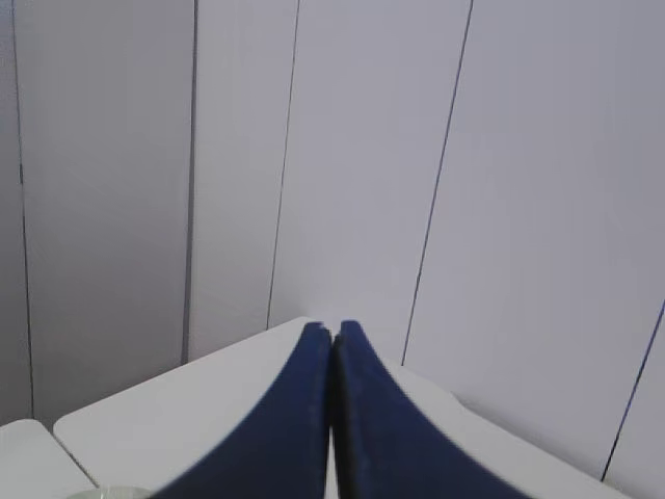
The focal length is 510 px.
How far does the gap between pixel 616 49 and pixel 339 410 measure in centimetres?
84.4

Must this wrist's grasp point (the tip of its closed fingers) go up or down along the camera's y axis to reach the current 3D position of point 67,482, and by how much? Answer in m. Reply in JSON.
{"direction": "down", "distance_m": 0.331}

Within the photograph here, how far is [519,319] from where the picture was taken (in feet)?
3.049

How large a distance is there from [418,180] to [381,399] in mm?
965

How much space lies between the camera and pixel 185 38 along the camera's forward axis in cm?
143.3

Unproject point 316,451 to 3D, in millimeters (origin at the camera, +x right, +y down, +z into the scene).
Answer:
(-3, 30, 70)

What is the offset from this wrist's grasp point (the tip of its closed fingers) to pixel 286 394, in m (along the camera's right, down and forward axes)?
(-0.007, 0.002, -0.036)

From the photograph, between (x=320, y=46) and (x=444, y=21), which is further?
(x=320, y=46)

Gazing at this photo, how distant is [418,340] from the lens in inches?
42.57

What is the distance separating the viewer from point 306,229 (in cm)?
127.2

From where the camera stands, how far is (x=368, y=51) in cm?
106.0

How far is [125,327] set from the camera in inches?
61.65

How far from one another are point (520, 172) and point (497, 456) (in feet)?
1.617

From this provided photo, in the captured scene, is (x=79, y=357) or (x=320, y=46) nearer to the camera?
(x=320, y=46)

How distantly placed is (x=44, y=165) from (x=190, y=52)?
49.8 cm

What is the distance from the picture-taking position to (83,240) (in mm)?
1406

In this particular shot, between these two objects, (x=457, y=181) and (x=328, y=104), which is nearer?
(x=457, y=181)

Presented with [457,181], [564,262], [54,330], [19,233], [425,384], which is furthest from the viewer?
[54,330]

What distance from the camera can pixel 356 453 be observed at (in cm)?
6.9

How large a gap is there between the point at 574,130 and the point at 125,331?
1.352m

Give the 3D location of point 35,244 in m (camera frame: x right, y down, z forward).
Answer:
(-0.770, 0.039, 1.323)

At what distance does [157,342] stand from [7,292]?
482 millimetres

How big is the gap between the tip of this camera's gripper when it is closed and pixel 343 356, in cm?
2.3

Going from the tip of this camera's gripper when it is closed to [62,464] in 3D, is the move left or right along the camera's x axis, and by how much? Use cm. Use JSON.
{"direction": "left", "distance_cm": 39.9}

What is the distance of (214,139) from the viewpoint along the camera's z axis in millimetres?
1468

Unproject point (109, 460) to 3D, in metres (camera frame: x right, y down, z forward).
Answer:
(-0.340, 0.348, 0.777)

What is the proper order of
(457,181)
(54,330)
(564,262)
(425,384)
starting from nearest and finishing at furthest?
(564,262) < (457,181) < (425,384) < (54,330)
